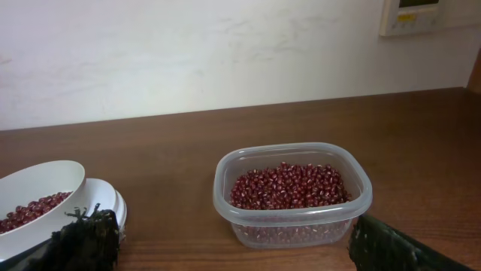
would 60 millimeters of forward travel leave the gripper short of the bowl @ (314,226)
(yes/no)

yes

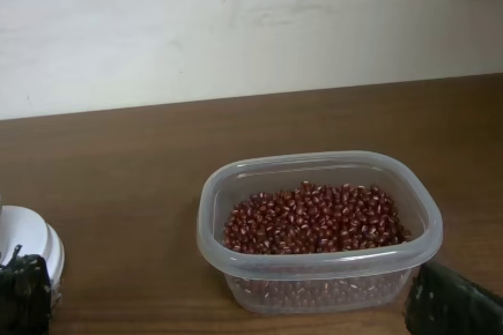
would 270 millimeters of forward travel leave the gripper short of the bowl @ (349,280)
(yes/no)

no

